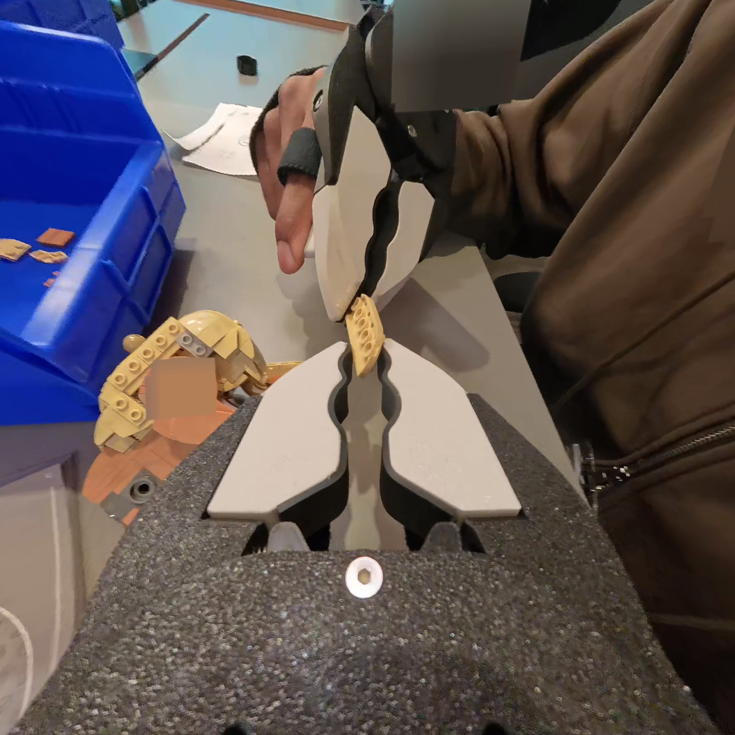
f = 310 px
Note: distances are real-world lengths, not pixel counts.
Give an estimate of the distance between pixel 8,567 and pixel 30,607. 2.3cm
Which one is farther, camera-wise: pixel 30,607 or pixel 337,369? Pixel 30,607
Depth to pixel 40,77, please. 19.8cm
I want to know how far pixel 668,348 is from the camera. 19.2cm
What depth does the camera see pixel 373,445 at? 20.4cm
